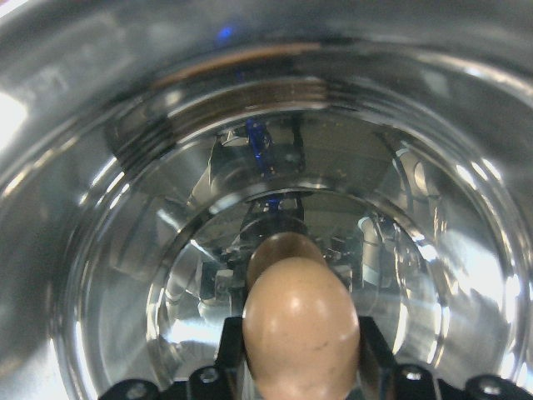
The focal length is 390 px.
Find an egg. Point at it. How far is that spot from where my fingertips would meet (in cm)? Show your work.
Where the fingertips would meet: pixel (298, 339), depth ≈ 16.0 cm
Egg: pixel (299, 320), depth ≈ 12.7 cm
Ahead = object depth − fingertip depth = 12.7 − 16.0 = -3.3 cm
Right of the fingertips ≈ -0.2 cm
Down from the fingertips ≈ -1.8 cm
Total distance = √(ahead² + right² + down²) = √((-3.3)² + (-0.2)² + (-1.8)²) = 3.8 cm
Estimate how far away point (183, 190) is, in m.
0.168
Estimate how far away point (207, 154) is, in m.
0.163
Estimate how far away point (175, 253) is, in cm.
17.8
